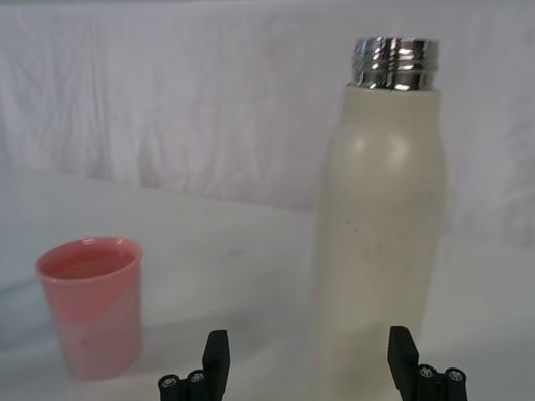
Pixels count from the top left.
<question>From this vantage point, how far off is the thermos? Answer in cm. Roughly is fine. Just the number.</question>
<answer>18</answer>
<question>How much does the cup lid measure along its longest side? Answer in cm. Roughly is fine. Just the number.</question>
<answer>10</answer>
